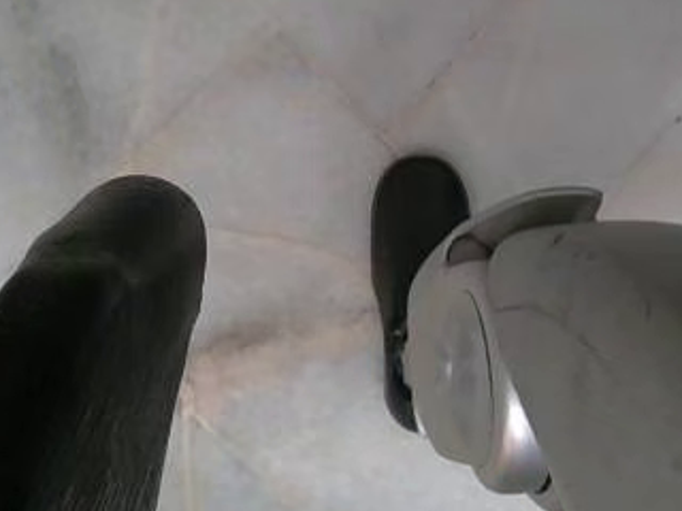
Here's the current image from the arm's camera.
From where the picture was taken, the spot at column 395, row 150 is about 59cm away.
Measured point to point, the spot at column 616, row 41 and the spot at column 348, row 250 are 24cm apart.
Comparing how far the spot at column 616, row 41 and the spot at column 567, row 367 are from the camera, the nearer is the spot at column 567, row 367.
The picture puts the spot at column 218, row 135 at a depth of 59cm.
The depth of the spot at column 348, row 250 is 60cm.
